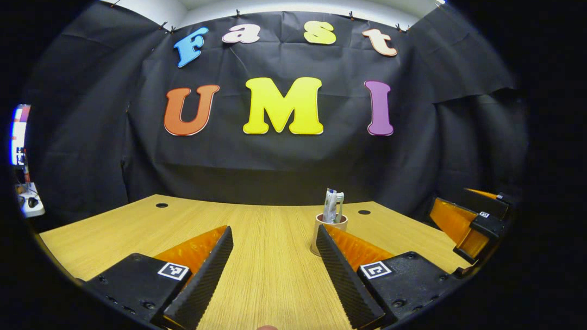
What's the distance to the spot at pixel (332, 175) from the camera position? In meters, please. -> around 0.58 m
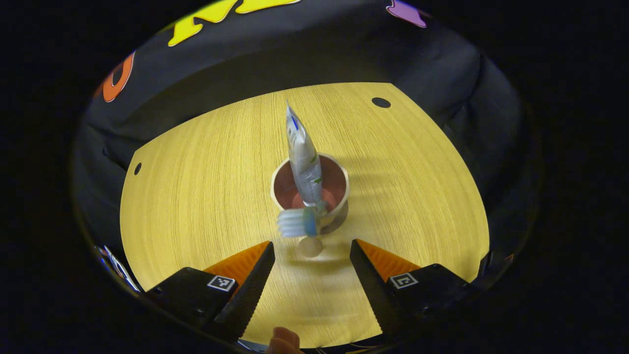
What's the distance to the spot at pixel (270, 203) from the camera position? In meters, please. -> around 0.25 m
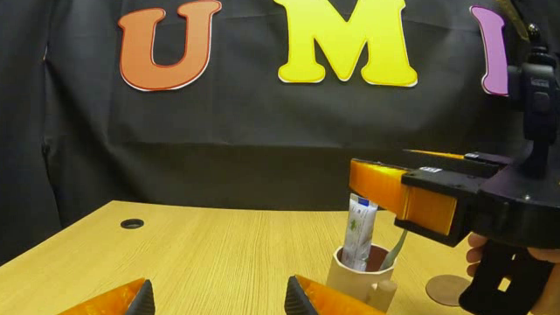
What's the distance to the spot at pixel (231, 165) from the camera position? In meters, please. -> around 0.63 m
